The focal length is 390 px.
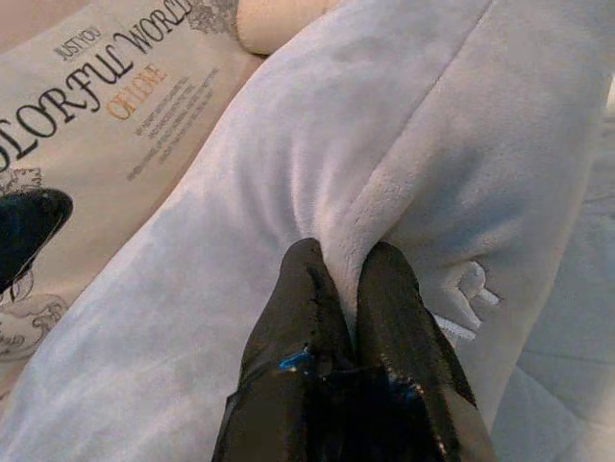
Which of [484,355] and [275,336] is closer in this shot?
[275,336]

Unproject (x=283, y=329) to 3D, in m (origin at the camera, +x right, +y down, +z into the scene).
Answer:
(-0.004, 0.017, 0.065)

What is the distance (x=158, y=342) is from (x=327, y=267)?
0.07 metres

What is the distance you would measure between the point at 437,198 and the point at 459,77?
40 millimetres

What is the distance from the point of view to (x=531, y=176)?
10.0 centimetres

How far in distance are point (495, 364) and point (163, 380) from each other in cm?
8.7

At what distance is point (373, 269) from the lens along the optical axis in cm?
7.8

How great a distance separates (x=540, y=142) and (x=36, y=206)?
17.6 centimetres

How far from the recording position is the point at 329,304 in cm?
6.9

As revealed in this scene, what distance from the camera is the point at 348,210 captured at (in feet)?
0.28

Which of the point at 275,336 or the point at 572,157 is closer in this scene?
the point at 275,336

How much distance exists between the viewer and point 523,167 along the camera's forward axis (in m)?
0.10

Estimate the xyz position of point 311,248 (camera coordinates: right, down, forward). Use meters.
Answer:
(0.001, 0.005, 0.085)

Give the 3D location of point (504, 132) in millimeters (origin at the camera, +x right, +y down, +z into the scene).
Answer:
(52, -25, 102)

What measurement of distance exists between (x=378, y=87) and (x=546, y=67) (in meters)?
0.06

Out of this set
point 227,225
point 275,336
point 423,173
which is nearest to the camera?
point 275,336

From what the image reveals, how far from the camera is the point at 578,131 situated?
0.11 meters

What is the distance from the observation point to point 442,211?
0.316 feet

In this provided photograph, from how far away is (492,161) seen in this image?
10.0 centimetres

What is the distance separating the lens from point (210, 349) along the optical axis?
106mm

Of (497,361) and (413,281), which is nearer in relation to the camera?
(413,281)

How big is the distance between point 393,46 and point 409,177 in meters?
0.05

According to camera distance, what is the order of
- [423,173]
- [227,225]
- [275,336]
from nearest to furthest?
1. [275,336]
2. [423,173]
3. [227,225]
